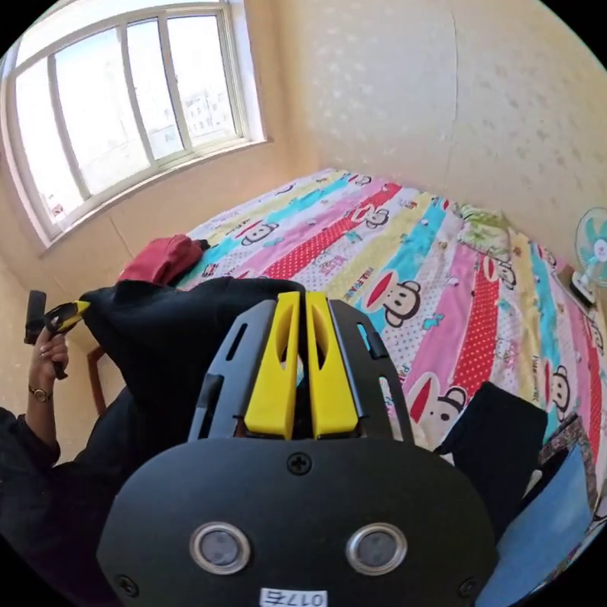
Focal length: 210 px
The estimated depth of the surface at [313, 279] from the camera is 82.1 cm.
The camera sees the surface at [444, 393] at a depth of 49.8 cm.
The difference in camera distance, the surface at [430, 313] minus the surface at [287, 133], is -104.6 cm.
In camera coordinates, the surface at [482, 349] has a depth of 55.4 cm.
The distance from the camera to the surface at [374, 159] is 141.7 cm.
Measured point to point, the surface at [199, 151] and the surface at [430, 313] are 204.6 cm apart.
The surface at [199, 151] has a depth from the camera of 144.5 cm.
